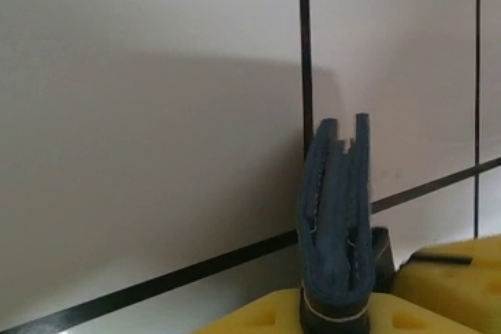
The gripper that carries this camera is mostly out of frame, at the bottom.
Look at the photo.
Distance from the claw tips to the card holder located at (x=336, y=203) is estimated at 20 millimeters.
